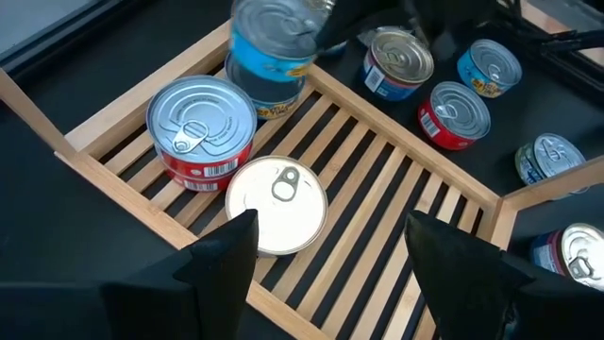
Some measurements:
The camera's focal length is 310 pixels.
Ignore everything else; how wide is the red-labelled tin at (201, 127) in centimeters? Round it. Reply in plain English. The real width of the red-labelled tin at (201, 127) is roughly 9 cm.
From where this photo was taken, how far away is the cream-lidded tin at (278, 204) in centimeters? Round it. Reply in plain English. The camera is separated from the cream-lidded tin at (278, 204) by 26 cm.
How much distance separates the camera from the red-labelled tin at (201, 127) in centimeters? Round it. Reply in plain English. The red-labelled tin at (201, 127) sits 25 cm from the camera.
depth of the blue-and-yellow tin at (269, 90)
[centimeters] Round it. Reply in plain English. Relative to the camera, the blue-and-yellow tin at (269, 90) sits at a depth of 30 cm.
